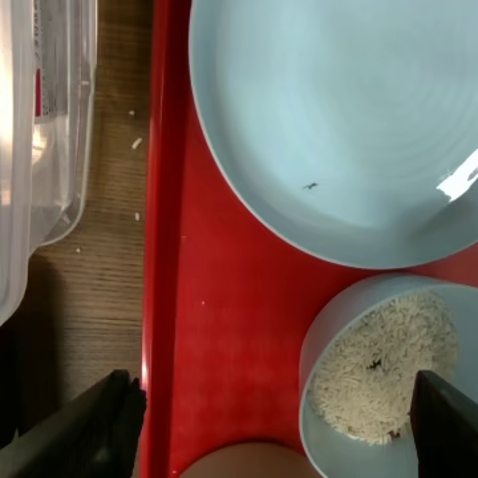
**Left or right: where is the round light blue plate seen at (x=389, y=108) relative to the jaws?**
right

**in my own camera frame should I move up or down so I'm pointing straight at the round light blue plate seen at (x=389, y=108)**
up

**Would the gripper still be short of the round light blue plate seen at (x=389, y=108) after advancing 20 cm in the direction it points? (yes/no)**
no

